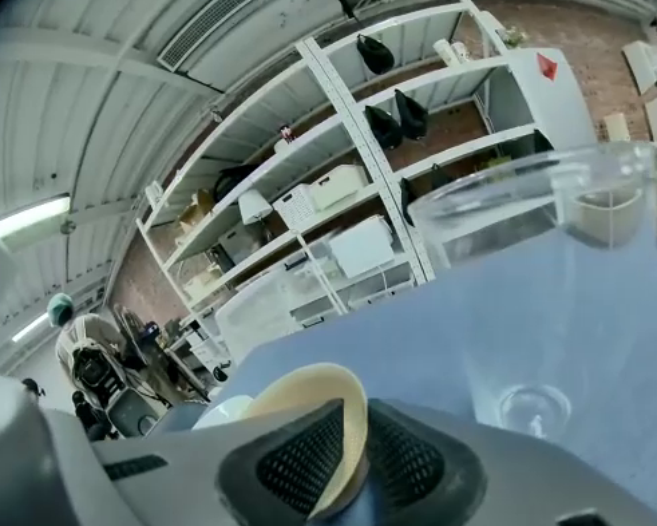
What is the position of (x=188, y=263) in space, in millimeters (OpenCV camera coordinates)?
(-1735, -48, 2298)

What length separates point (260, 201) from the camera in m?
1.293

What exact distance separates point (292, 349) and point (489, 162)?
1497 mm

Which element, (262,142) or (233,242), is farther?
(262,142)

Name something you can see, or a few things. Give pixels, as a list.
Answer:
- tan bowl [300, 388]

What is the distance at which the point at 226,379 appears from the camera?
1.747 metres

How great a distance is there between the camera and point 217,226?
1.587m

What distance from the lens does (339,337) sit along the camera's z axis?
0.296m

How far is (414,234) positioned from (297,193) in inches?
28.83

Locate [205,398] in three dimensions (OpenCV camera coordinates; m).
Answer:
(-1.332, 1.335, 1.671)

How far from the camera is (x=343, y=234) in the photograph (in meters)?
1.069

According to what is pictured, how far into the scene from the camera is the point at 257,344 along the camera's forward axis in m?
0.808

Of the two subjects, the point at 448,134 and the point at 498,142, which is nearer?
the point at 498,142

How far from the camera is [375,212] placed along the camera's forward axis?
5.252ft

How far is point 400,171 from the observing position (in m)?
0.979

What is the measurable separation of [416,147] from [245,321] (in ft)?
5.395

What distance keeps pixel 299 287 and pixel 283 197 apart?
0.584 m

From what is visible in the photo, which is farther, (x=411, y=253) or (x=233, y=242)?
(x=233, y=242)
